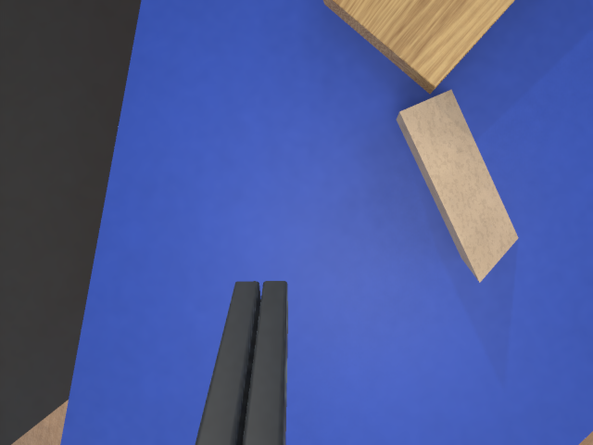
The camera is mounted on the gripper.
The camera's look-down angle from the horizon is 69°.
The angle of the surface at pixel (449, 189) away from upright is 41°.
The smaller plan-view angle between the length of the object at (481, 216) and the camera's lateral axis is 62°.
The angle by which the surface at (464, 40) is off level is 0°.
